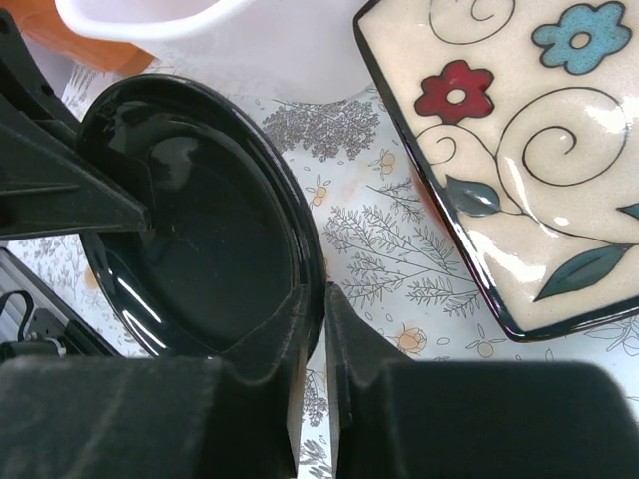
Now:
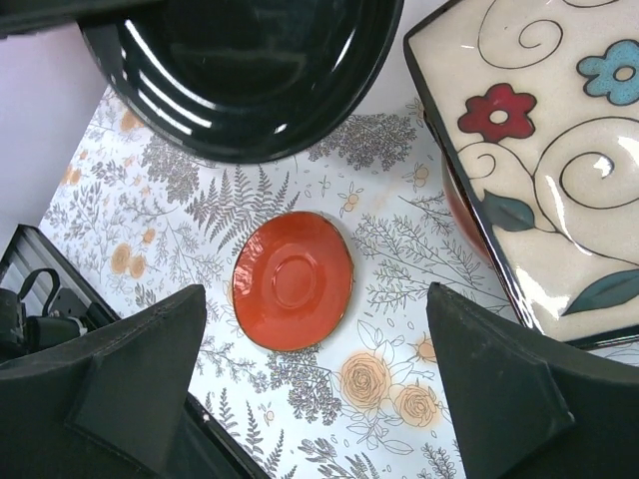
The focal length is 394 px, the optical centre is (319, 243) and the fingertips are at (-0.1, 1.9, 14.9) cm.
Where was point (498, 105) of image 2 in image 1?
[455, 84]
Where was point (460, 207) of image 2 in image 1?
[426, 193]
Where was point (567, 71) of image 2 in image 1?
[522, 42]
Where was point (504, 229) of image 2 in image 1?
[470, 214]
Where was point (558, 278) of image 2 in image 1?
[528, 262]
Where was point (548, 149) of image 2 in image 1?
[509, 126]
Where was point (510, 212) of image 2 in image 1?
[474, 196]
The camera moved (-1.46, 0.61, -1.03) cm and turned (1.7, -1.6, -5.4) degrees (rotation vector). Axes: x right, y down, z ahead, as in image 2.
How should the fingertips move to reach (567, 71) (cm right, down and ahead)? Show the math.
Match in image 1: (522, 42)
Lens distortion: small
Corrected for the turn = (522, 42) rotated by (-1.7, 1.6, 5.4) degrees = (551, 74)
Disparity in x = 551 - 567 = -16 px
Pixels from centre = 551 - 319 = 232 px
Depth = (focal length · move right - pixels from centre · move ahead) / disparity = (394 · (-1.46) - 232 · (-1.03)) / (-16) = (-575.24 - (-238.96)) / (-16) = -336.28 / (-16) = 21.0 cm
Right of the camera ≈ 13.4 cm
Down from the camera ≈ -9.4 cm
Offset = (right, down, depth) - fingertips = (13.4, -9.4, 21.0) - (-0.1, 1.9, 14.9) = (13.5, -11.3, 6.1) cm
Would closing now pinch that exact spot? no
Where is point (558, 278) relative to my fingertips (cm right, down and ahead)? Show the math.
Match in image 1: (528, 262)
Lens distortion: small, but the shift is too small to rely on once the turn is undone
Estimated depth ≈ 17.6 cm
Right of the camera = (x - centre x) · depth / focal length = (558 - 319) · 17.6 / 394 = 10.7 cm
Down from the camera = (y - centre y) · depth / focal length = (278 - 243) · 17.6 / 394 = 1.6 cm
Offset = (right, down, depth) - fingertips = (10.7, 1.6, 17.6) - (-0.1, 1.9, 14.9) = (10.8, -0.3, 2.7) cm
Would closing now pinch that exact spot? no
